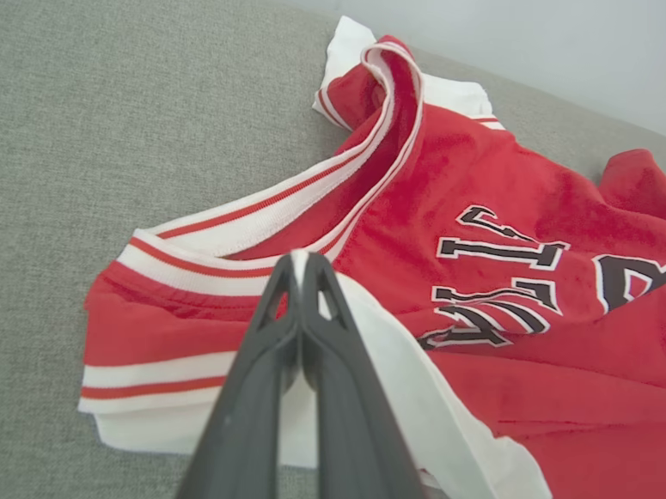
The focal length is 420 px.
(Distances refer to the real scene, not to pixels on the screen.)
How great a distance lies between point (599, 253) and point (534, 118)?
15.7 cm

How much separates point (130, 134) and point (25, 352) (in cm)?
10.3

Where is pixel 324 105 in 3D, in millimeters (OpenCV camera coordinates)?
(-5, -83, 239)

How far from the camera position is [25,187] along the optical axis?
158 mm

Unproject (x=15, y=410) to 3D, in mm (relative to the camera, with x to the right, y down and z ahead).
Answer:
(-104, 53, 131)

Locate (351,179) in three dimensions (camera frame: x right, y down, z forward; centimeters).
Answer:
(0.8, -3.4, 20.0)

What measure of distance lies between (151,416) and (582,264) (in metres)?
0.21

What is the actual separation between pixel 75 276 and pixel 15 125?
76 mm

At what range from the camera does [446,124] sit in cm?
22.6

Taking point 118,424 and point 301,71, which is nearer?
point 118,424

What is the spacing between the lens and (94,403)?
5.17 inches

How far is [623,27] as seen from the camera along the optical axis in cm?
51.9

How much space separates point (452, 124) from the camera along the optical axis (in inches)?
8.97

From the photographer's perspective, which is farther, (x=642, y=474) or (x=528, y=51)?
(x=528, y=51)

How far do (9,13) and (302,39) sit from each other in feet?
0.56

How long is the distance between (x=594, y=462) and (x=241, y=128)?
0.24m

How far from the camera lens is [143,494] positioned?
139mm

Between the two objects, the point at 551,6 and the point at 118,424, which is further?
the point at 551,6

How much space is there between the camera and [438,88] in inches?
11.58

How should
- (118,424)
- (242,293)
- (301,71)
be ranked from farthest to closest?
(301,71) > (242,293) > (118,424)

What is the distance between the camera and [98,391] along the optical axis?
132mm

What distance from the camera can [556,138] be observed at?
342mm

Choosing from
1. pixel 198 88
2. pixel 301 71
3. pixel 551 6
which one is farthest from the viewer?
pixel 551 6
